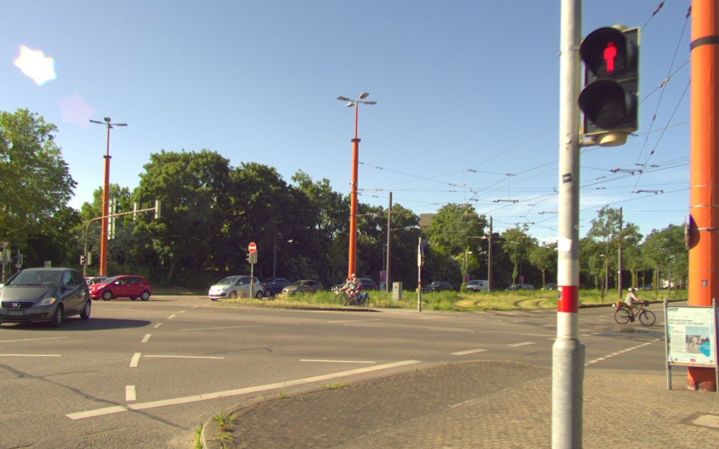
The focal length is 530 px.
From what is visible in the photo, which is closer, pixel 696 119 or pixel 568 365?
pixel 696 119

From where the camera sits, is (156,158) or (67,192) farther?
(156,158)

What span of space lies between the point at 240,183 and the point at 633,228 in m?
34.2

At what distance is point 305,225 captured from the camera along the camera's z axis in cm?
5434

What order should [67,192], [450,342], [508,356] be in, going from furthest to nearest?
[67,192] > [450,342] > [508,356]

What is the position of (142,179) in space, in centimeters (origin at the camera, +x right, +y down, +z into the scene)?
(-2212, -450, 5211)

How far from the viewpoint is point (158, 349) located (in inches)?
428

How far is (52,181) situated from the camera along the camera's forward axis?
49.9m

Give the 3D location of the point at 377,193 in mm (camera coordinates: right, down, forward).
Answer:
(1047, -1798, 32523)

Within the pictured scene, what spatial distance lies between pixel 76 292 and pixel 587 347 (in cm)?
1452

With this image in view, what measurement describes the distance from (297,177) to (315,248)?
42.7 feet

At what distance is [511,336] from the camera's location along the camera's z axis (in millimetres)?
17390

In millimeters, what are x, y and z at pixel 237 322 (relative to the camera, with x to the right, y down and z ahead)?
(-4323, 3387, 18198)

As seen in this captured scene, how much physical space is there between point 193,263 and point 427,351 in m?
43.6

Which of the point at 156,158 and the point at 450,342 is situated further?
the point at 156,158

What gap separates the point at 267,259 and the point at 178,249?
10345 mm

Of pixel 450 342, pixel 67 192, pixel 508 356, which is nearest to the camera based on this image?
pixel 508 356

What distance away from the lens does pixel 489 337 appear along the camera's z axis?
55.4ft

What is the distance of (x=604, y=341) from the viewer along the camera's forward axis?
56.7 ft

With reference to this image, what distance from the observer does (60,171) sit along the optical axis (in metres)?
53.0

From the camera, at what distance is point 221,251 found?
1957 inches

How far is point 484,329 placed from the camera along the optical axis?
20.0 meters

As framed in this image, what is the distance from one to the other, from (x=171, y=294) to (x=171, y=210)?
761 cm
